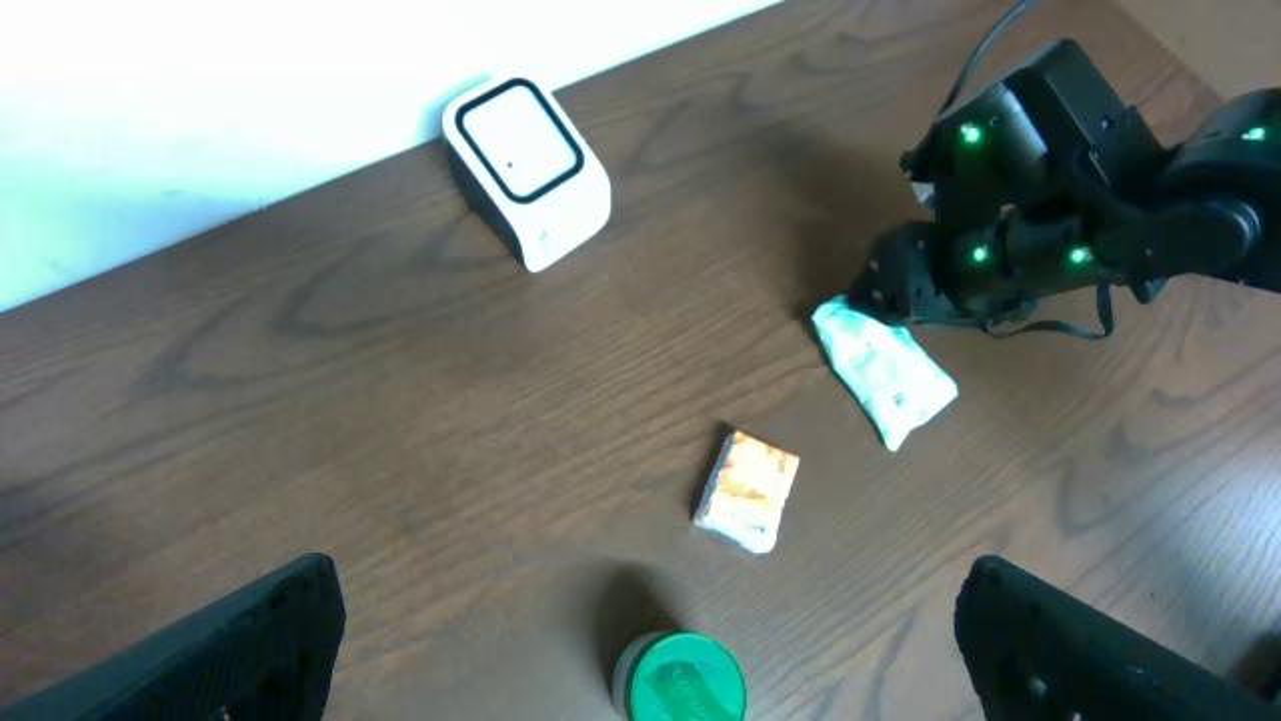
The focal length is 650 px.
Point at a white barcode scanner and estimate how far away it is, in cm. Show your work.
Position in the image: (527, 169)
Edge pixels: (468, 91), (579, 245)
Apparent size = √((579 − 468)² + (245 − 91)²) = 190 px
True size ≈ 14.0 cm
Depth = focal length × true size / apparent size = 650 × 14.0 / 190 = 47.9 cm
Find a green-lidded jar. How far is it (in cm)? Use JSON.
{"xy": [677, 673], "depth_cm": 35.8}
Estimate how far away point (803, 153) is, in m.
0.623
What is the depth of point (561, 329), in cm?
51.3
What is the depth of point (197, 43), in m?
0.381
